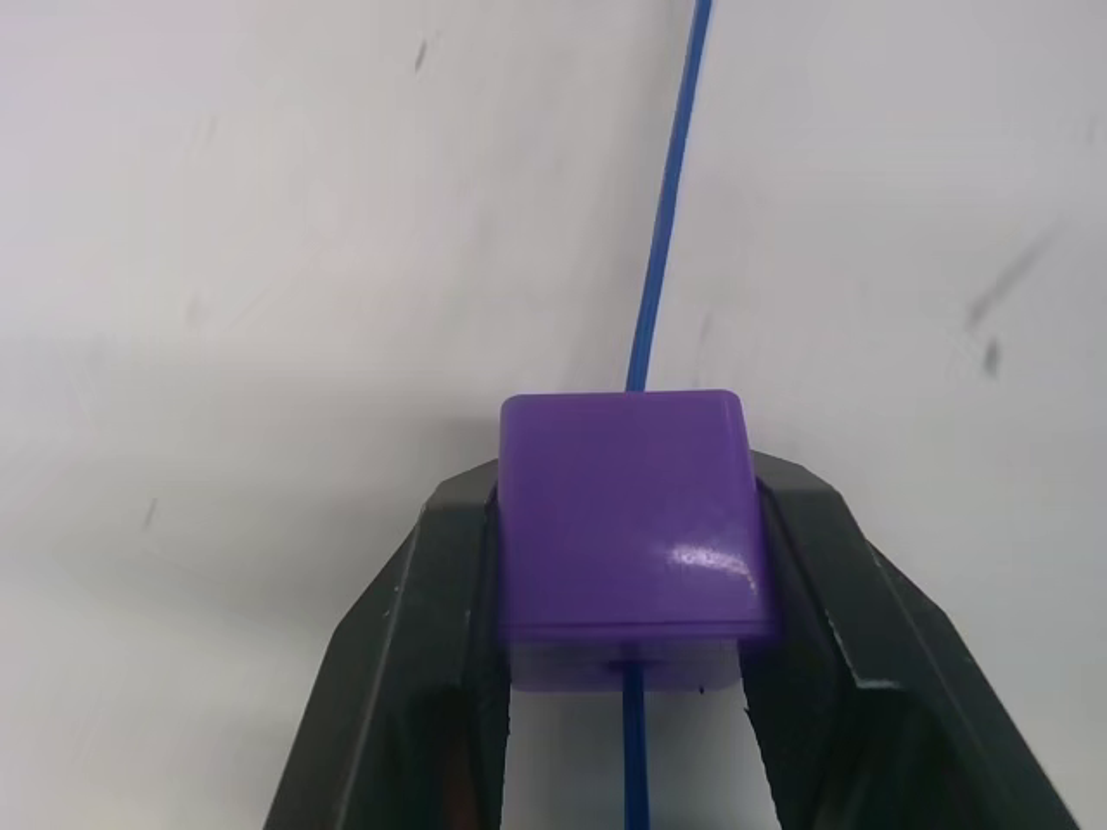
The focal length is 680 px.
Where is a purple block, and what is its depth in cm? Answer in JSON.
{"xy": [630, 528], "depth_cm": 7.5}
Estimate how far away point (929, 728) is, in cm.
5.7
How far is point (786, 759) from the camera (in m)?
0.069
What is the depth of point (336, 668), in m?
0.061
